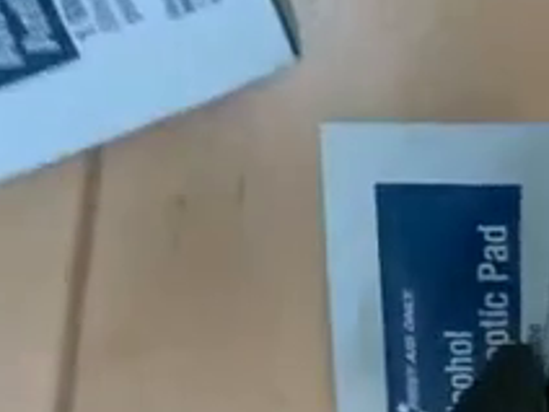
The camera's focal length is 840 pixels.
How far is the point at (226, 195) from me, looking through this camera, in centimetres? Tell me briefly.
Close to 11.5 cm.
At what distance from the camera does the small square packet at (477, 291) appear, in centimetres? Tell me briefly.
Approximately 11.0 cm.
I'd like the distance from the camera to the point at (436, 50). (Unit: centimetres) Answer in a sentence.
The point at (436, 50) sits about 10.5 cm away.
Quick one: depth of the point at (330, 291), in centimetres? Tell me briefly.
Maybe 11.5 cm.
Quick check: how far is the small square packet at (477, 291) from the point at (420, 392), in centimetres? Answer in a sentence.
I'd say 1.7 cm.
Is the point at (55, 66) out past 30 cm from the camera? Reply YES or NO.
NO
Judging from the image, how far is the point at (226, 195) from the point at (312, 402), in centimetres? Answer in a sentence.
It's about 3.1 cm.
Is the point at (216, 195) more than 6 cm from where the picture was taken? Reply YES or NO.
YES
